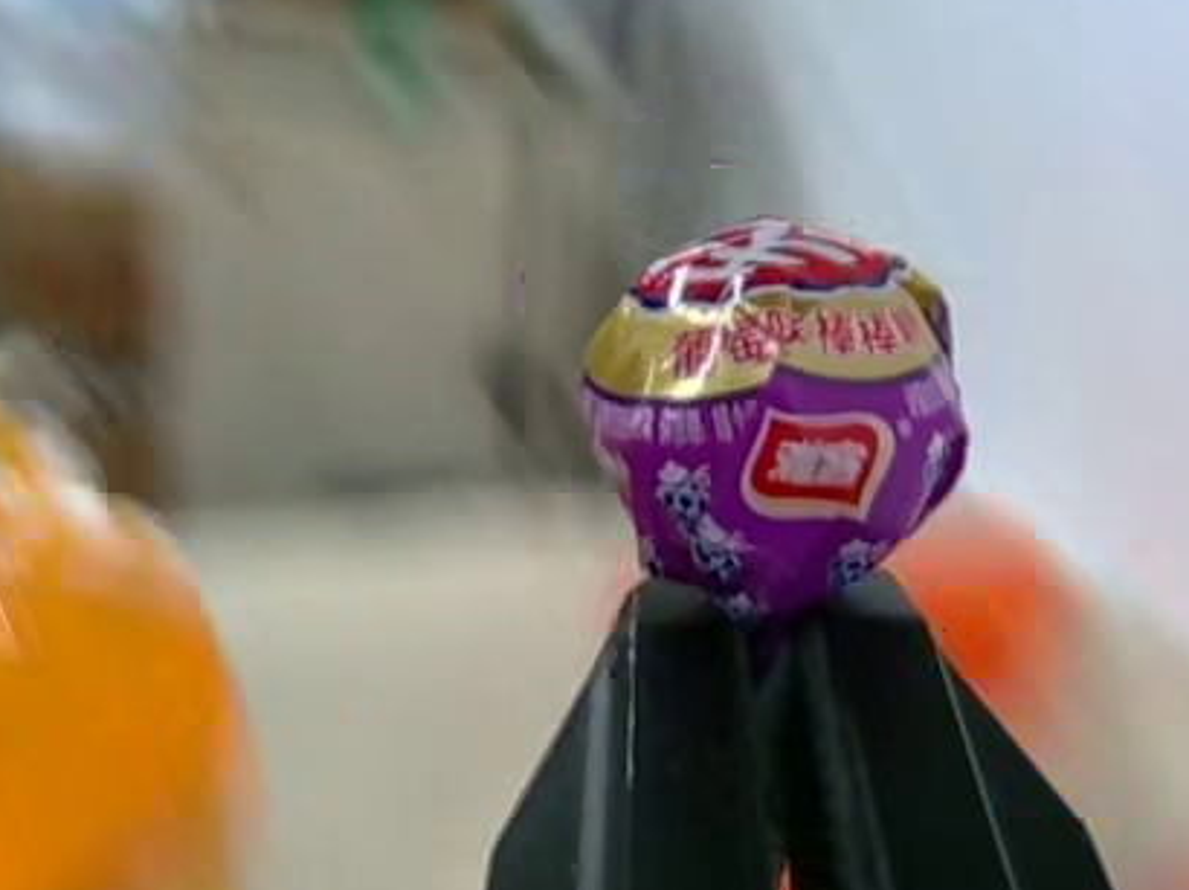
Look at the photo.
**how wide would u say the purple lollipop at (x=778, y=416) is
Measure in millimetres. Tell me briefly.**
From the image, the width of the purple lollipop at (x=778, y=416) is estimated at 26 millimetres.

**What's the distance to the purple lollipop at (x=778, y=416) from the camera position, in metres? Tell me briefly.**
The purple lollipop at (x=778, y=416) appears at a camera distance of 0.076 metres.

